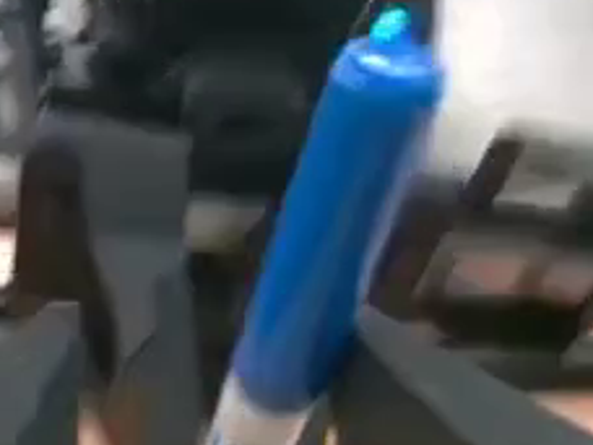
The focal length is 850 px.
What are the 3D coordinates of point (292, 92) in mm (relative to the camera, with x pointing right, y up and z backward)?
(-2, 28, -185)

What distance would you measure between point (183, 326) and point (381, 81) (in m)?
0.078

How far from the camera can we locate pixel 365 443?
0.096m

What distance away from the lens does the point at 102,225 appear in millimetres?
157

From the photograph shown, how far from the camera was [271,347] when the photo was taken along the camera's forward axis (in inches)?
3.94

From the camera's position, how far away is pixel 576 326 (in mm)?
218

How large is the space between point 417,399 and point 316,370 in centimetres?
1.9

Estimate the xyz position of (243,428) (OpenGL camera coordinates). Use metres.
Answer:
(-0.007, -0.026, -0.109)

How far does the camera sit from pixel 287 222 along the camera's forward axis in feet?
0.306

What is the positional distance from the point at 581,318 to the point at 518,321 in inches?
0.56

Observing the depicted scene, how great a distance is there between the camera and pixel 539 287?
0.203 metres

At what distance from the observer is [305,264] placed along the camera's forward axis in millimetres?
92

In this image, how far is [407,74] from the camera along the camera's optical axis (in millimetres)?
82

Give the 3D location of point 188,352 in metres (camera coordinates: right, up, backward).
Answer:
(-0.019, -0.022, -0.145)

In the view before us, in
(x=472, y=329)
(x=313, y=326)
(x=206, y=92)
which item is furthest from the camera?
(x=472, y=329)

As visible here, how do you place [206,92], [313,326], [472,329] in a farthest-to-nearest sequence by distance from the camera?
[472,329] → [206,92] → [313,326]

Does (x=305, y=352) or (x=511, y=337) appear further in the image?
(x=511, y=337)

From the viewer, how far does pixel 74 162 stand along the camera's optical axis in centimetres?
16.0

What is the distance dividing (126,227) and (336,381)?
0.223 ft

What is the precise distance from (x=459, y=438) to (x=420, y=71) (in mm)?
33

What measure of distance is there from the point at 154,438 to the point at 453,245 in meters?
0.081

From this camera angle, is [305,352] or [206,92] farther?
[206,92]

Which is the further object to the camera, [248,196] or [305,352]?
[248,196]
